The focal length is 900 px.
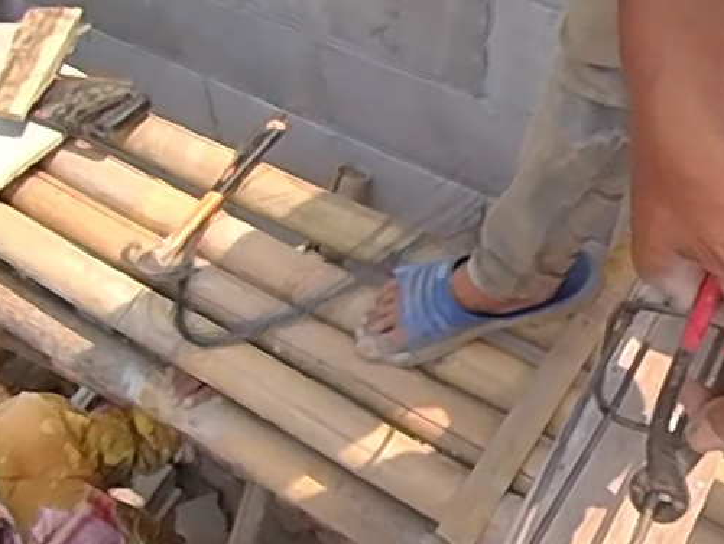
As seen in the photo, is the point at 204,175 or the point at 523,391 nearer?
the point at 523,391

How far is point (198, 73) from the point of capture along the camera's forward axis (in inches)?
69.90

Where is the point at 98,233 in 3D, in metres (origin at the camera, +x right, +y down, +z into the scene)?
(-0.373, -0.054, 1.282)

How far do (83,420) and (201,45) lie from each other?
819 mm

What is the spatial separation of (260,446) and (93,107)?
564 mm

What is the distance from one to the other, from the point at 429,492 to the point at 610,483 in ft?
1.123

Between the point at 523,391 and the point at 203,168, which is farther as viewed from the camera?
the point at 203,168

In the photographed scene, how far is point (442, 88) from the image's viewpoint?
55.51 inches

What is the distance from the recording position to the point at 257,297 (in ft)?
3.886

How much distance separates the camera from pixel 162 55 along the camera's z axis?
1.754 m

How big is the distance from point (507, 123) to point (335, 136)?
14.30 inches

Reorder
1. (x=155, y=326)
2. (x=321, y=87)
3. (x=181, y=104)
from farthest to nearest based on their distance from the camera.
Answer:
(x=181, y=104), (x=321, y=87), (x=155, y=326)

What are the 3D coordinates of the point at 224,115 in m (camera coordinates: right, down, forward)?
(-0.276, -0.315, 1.817)

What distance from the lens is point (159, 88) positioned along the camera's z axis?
1.772m

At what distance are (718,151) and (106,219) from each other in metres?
1.049

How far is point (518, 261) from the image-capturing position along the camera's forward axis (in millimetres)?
981

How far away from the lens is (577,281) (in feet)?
3.535

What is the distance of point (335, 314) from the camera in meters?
1.151

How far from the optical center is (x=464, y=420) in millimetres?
1051

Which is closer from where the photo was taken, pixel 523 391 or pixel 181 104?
pixel 523 391

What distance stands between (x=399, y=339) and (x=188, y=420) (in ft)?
1.098

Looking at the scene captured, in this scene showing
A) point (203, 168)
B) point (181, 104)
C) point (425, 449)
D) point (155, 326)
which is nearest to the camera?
point (425, 449)

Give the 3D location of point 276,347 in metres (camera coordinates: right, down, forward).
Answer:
(-0.108, 0.096, 1.139)
